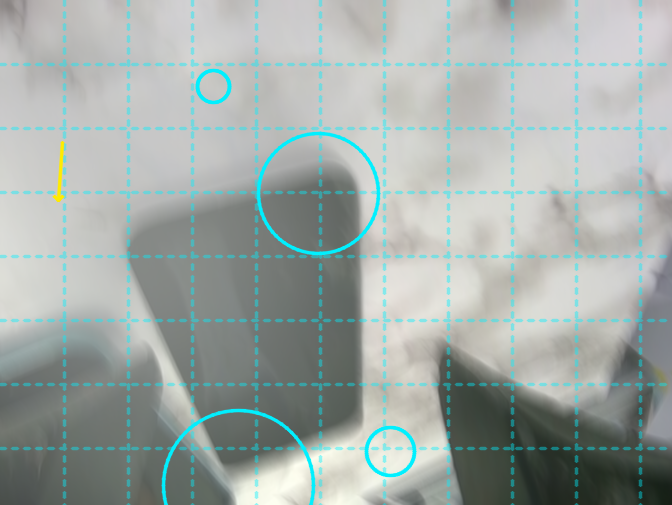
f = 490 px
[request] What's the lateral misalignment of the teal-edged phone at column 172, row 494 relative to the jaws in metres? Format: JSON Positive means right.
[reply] {"right_m": -0.059}
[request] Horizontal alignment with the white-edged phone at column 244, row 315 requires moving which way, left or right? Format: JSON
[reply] {"value": "left"}
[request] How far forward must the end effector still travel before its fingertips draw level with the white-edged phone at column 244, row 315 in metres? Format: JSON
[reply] {"value_m": 0.023}
